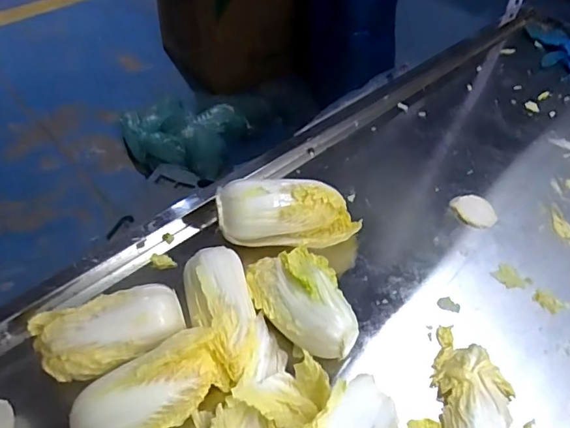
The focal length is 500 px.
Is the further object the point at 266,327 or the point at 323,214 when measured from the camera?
the point at 323,214

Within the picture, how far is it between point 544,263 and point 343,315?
24.6 cm

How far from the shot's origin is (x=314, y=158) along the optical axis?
63.6cm

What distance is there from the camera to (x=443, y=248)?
1.761 feet

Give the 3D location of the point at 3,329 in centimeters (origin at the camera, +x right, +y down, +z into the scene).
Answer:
(-25.1, 10.3, 44.7)

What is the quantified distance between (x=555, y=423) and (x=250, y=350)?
0.262 m

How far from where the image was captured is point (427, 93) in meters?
0.723

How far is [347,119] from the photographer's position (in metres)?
0.649

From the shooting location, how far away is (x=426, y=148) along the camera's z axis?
64.4 cm

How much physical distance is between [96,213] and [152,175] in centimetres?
22.4

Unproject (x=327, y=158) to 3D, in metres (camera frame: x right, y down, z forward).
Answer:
(0.054, -0.069, 0.631)

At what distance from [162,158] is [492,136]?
1296 mm

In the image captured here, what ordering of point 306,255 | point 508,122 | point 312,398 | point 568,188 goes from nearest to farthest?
point 312,398 → point 306,255 → point 568,188 → point 508,122

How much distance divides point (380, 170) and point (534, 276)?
0.205 meters

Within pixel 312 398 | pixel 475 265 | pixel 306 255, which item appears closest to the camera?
pixel 312 398

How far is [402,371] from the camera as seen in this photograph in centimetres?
44.2

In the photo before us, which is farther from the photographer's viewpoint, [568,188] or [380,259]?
[568,188]

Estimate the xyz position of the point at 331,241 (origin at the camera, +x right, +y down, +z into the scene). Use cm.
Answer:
(4.7, 2.8, 50.5)

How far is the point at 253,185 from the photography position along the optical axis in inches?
19.28

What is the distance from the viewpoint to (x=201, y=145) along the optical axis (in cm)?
169.6

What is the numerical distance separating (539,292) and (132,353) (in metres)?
0.393

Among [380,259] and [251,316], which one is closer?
[251,316]

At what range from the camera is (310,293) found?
43.7cm
